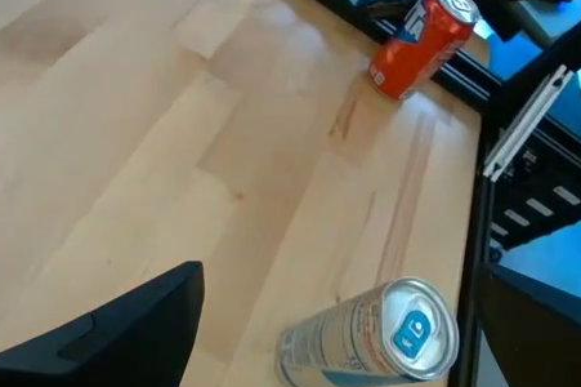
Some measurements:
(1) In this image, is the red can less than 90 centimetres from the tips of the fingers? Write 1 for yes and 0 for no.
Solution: 1
